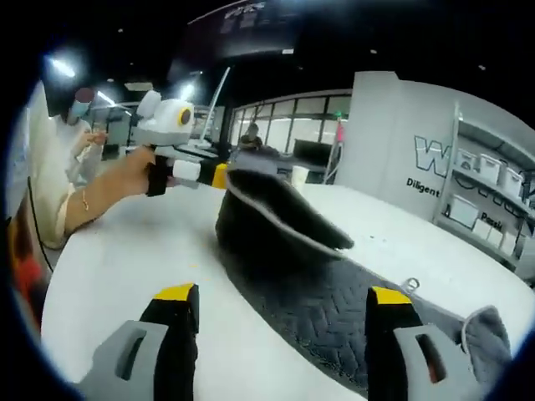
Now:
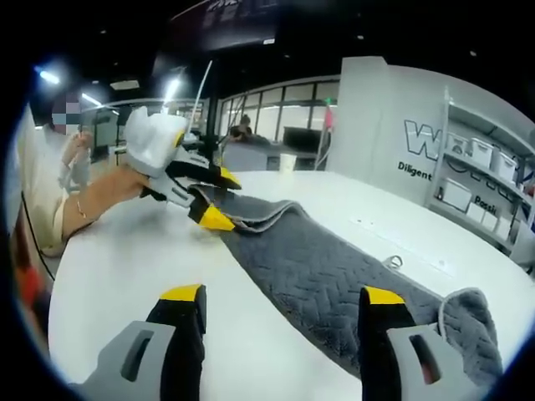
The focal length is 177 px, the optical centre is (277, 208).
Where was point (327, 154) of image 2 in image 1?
[336, 169]
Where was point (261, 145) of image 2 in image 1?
[271, 156]
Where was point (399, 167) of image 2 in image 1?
[408, 183]
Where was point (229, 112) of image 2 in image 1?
[241, 121]
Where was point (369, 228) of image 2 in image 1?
[381, 245]
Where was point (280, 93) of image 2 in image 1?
[292, 106]
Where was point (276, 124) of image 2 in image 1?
[287, 136]
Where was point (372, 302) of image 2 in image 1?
on the gripper
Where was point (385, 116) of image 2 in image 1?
[396, 132]
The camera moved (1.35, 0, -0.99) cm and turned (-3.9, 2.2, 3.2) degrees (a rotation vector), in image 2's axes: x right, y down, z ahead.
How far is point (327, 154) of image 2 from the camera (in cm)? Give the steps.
In image 1: (336, 169)
Lens distortion: small
Without the rotation = (336, 169) rotated by (3.9, -2.2, -3.2) degrees = (327, 154)
Shift in x = 327 - 327 = 0 px, too small to triangulate
Depth ≈ 261.7 cm
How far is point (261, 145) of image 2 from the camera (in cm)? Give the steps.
In image 1: (271, 156)
Lens distortion: small
Without the rotation = (271, 156) rotated by (3.9, -2.2, -3.2) degrees = (261, 143)
Shift in y = 143 - 145 = -2 px, too small to triangulate
Depth ≈ 234.6 cm
